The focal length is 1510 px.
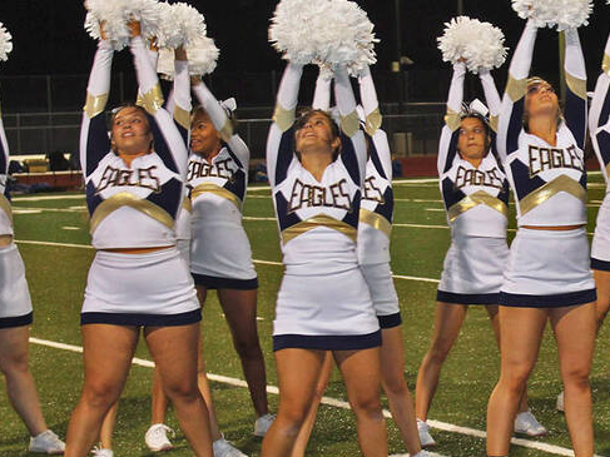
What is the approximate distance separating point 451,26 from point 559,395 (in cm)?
220

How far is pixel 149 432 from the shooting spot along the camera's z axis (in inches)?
283

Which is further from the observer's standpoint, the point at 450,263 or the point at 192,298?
the point at 450,263

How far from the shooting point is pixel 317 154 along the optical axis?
18.4ft

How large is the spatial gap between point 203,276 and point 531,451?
1678 mm

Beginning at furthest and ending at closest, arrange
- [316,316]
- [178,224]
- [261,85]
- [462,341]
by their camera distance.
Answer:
1. [261,85]
2. [462,341]
3. [178,224]
4. [316,316]

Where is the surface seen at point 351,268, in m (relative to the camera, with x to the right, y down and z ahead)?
(0.17, 0.15, 5.52)

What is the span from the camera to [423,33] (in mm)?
48785

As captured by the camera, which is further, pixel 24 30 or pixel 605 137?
pixel 24 30

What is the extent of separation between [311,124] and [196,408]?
1.23m

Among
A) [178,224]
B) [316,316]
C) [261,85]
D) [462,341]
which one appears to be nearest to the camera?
[316,316]

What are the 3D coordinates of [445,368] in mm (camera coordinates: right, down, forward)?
(838, 840, 9025)

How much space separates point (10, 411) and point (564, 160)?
11.9 ft

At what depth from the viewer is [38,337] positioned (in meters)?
10.9

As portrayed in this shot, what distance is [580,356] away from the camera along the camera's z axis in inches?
232

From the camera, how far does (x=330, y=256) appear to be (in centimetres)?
548

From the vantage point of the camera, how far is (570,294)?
5.85 metres

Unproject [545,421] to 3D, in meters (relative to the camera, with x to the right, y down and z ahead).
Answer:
(1.19, 0.96, 7.45)

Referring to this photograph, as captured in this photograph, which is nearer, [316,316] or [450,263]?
[316,316]

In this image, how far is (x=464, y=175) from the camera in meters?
7.02

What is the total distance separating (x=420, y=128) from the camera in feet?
126

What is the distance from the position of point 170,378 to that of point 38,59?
40.6 m

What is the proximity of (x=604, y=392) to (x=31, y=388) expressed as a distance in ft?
10.1
